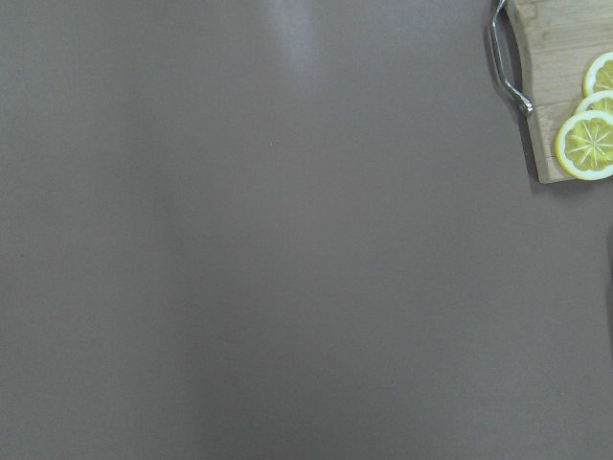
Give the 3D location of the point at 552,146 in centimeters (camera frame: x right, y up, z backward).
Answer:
(20.4, 7.2, -37.0)

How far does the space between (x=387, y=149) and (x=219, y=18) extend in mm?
185

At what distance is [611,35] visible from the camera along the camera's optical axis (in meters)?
0.379

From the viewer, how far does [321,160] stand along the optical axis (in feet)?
1.260

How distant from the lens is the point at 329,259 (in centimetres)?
38.0

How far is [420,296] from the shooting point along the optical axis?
380 millimetres

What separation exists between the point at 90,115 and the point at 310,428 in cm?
32.4

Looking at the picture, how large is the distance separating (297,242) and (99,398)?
0.208m

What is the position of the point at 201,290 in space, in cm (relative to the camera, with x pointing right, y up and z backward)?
(-8.9, -4.9, -37.5)

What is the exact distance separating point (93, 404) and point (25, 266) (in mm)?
128

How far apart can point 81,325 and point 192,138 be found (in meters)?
0.181

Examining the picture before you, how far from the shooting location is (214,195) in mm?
380

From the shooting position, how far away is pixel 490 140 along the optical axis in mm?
388

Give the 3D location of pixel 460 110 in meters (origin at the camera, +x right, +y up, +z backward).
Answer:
(0.134, 0.106, -0.389)

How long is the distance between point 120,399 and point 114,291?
0.089m

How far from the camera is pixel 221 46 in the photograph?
38.7cm

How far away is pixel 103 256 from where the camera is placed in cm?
37.4

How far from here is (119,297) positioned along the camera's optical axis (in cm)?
37.2
